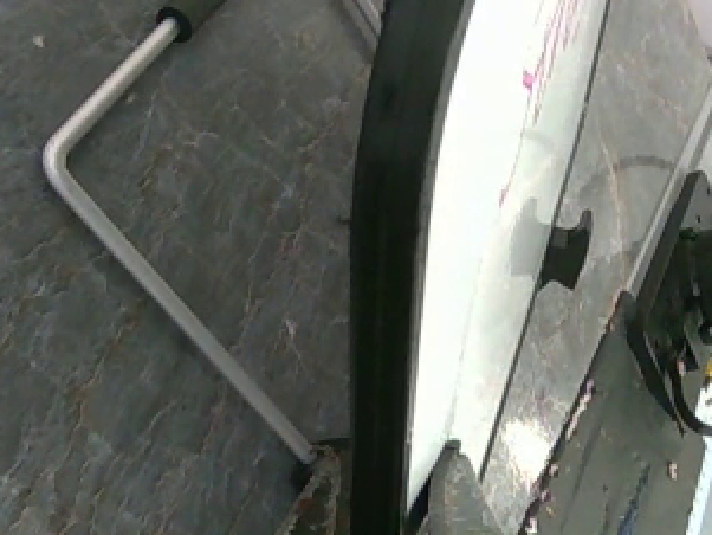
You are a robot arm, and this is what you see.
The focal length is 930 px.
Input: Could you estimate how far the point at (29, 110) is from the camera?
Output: Around 21.2 centimetres.
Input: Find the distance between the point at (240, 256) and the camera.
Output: Around 25.3 centimetres.
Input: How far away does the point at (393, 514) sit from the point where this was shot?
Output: Around 10.2 centimetres.
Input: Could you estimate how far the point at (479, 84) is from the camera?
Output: Around 10.3 centimetres.
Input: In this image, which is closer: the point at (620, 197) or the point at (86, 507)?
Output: The point at (86, 507).
